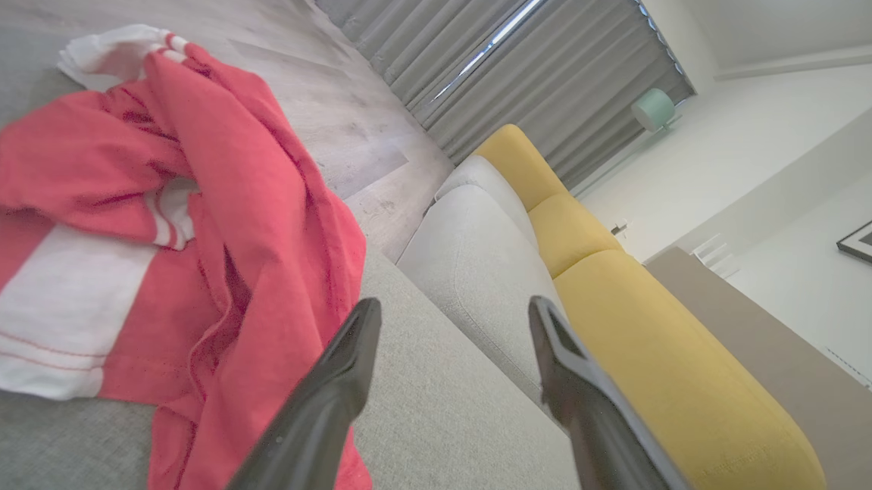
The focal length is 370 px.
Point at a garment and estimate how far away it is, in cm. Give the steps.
Pixel: (195, 218)
Opposite edges: (49, 397), (269, 89)
Size in the image = sqrt((269 - 49)**2 + (397 - 89)**2) = 379 px
True size ~ 16.2 cm
Distance = focal length * true size / size in the image = 370 * 16.2 / 379 = 15.8 cm
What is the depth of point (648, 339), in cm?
104.4
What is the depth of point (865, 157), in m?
1.601
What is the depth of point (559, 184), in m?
2.785
